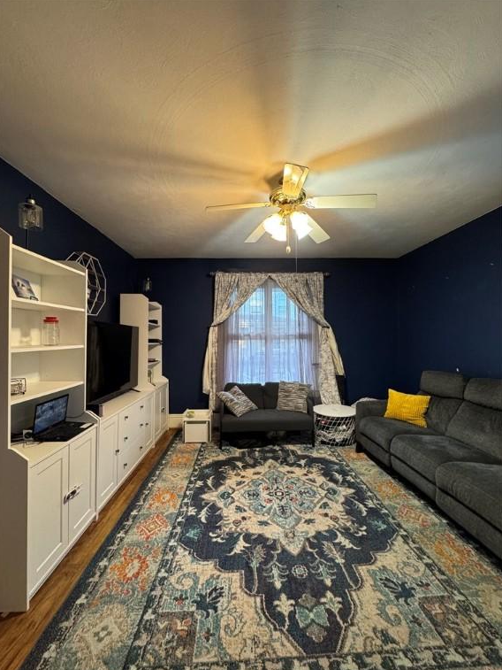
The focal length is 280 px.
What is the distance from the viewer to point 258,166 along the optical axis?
79.9 inches

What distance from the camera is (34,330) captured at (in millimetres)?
2150

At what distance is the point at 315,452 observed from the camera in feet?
11.2

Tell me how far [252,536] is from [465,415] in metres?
2.36

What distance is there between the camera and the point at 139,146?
1.81 metres

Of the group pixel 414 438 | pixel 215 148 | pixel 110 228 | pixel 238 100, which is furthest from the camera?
pixel 110 228

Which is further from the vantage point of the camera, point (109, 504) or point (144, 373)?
point (144, 373)

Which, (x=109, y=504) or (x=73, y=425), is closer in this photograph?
(x=73, y=425)

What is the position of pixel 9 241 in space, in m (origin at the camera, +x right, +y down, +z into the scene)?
(-1.31, -0.51, 1.51)

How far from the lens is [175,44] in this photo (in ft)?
3.90

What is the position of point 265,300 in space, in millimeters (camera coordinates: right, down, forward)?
(239, -553, 4494)

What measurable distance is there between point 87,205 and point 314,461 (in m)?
3.56

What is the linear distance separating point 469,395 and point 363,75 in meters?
2.94

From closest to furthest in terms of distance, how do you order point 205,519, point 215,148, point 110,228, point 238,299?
point 215,148 → point 205,519 → point 110,228 → point 238,299

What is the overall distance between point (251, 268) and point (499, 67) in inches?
135

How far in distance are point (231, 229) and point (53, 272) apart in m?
1.84

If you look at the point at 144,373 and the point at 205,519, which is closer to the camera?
the point at 205,519

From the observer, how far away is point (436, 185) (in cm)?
233

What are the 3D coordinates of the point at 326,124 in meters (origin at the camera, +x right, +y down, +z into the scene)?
(0.44, -1.23, 1.62)

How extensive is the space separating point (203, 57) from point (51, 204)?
6.55ft

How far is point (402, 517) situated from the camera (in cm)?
221

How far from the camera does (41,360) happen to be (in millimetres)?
2198

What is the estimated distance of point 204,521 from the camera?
7.06ft
